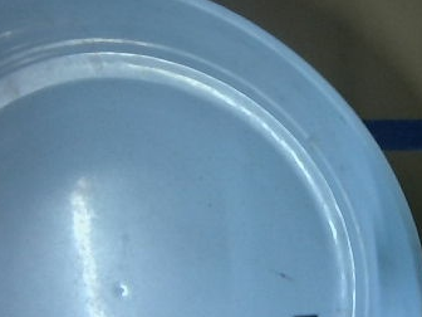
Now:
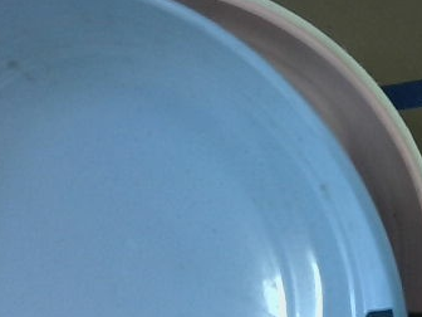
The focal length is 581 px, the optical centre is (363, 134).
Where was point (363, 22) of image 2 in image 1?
out of view
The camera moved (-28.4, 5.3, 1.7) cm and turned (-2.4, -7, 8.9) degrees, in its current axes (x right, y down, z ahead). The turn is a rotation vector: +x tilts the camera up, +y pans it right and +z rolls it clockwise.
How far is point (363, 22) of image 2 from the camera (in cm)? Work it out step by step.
Match in image 1: out of view, so can't triangulate
Estimated depth ~ 21.0 cm
